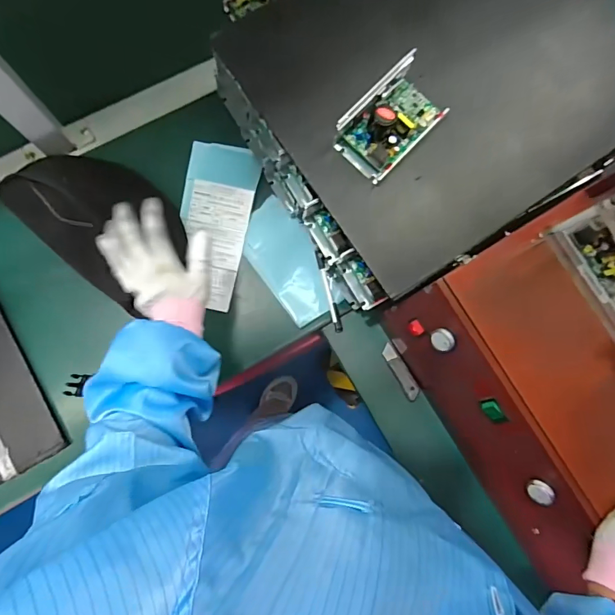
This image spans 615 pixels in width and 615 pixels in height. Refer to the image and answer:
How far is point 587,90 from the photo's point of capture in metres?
0.50

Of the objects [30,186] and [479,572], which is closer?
[479,572]

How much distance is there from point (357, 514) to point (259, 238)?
1.355 ft

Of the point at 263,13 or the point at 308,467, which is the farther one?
the point at 263,13

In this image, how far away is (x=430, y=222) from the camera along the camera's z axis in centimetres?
48.9

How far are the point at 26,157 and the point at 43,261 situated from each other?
159mm

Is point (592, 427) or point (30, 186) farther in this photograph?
point (30, 186)

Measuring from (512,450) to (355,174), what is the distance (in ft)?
1.21

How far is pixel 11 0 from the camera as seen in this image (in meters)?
0.75

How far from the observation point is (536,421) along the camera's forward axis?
1.444ft

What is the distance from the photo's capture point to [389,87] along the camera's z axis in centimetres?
46.8

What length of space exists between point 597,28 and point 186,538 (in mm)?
701

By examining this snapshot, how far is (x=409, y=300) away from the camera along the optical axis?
0.49 meters

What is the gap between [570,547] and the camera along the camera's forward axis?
44.8 centimetres

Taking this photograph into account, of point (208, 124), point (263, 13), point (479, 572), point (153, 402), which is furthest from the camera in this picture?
point (208, 124)

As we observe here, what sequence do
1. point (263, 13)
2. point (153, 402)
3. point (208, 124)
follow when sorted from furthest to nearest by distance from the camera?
point (208, 124), point (263, 13), point (153, 402)

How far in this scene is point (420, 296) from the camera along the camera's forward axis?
47.9cm

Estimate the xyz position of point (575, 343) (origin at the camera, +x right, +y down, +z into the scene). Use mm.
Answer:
(287, 38, 438)

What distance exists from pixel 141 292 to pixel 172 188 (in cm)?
20.5

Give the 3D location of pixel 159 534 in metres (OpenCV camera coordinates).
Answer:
(-0.069, 0.105, 0.190)

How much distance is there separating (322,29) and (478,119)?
0.23 meters

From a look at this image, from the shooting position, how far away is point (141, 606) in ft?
0.54

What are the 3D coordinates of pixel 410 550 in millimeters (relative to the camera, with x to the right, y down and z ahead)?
(60, 141, 239)
